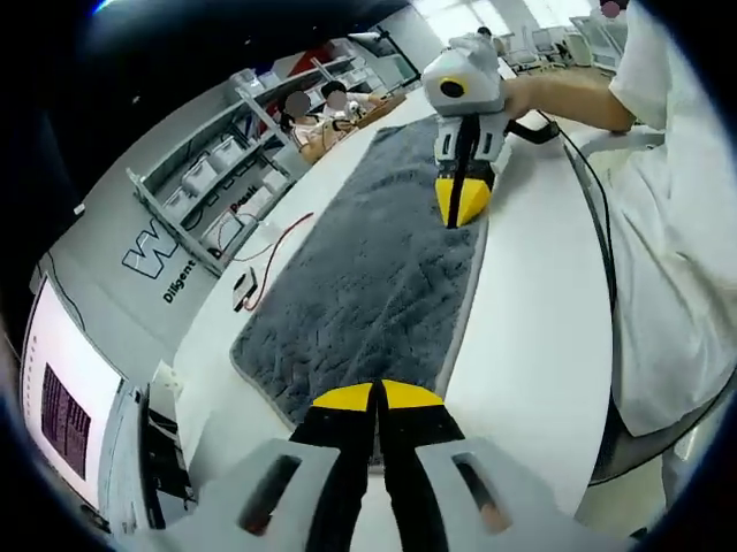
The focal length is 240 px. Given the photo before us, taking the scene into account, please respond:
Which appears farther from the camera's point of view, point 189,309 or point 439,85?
point 189,309

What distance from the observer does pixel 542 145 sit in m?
0.212

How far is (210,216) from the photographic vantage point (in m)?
2.233

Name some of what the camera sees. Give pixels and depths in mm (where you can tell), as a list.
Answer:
- grey towel (369,277): 246 mm
- red cable (275,247)
- white table (531,344): 115 mm

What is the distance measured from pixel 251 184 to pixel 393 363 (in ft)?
10.176

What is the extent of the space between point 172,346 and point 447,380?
2.795 metres

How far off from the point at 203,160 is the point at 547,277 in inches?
95.73

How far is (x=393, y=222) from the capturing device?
0.288m

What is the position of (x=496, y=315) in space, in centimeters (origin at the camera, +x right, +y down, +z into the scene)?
(8.1, 2.7, 14.2)

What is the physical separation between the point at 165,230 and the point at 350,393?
2818mm

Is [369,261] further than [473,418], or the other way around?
[369,261]

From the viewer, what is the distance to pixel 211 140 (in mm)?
2128

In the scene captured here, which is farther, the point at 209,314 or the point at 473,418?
the point at 209,314

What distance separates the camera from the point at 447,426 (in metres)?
0.066

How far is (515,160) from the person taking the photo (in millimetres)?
228

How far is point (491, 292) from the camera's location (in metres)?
0.156

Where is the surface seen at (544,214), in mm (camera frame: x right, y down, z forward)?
(144, -51, 162)

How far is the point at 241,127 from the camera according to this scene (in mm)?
2403
